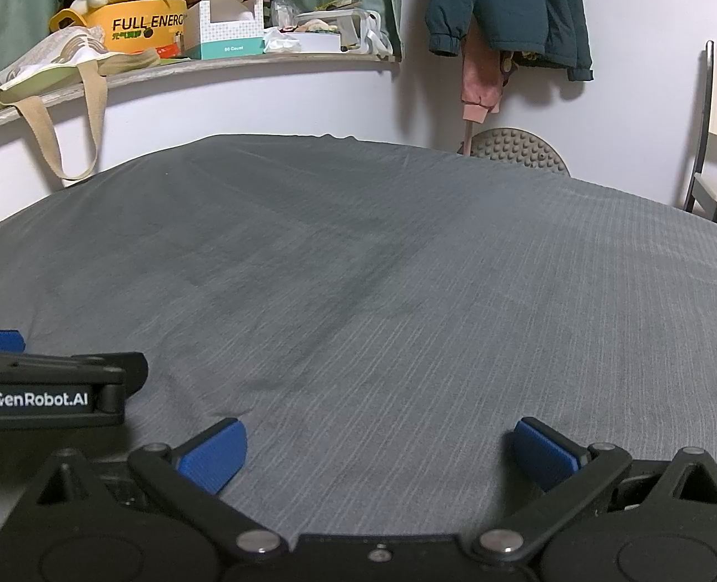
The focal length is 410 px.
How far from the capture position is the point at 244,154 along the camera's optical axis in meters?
0.547

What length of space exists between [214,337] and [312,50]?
3.099 feet

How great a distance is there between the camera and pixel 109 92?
0.549 meters

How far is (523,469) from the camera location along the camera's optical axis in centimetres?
13.4

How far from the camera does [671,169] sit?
3.752 ft

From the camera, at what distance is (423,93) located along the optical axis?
4.494 feet

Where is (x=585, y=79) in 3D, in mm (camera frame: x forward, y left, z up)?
(1127, -741, 732)

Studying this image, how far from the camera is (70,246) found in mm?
333

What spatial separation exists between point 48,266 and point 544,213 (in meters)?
0.454

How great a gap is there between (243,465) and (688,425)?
201 millimetres

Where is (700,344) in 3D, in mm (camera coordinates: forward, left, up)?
(197, -213, -28)

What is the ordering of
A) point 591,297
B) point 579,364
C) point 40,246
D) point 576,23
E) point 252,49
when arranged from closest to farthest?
point 579,364 → point 591,297 → point 40,246 → point 252,49 → point 576,23

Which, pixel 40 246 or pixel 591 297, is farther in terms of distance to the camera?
pixel 40 246

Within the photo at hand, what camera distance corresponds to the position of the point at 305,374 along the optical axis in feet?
0.620

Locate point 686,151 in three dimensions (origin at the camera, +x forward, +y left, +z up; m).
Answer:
(1.082, -1.132, 0.528)

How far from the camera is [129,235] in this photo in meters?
0.339

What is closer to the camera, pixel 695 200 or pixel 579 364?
pixel 579 364

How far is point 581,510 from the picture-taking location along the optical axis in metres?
0.058

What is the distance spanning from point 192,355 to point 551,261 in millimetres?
243

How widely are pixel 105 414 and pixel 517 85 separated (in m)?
1.575

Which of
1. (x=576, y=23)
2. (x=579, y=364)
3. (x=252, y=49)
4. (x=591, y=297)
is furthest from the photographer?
(x=576, y=23)

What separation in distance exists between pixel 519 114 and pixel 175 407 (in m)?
1.538

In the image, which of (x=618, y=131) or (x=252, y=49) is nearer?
(x=252, y=49)
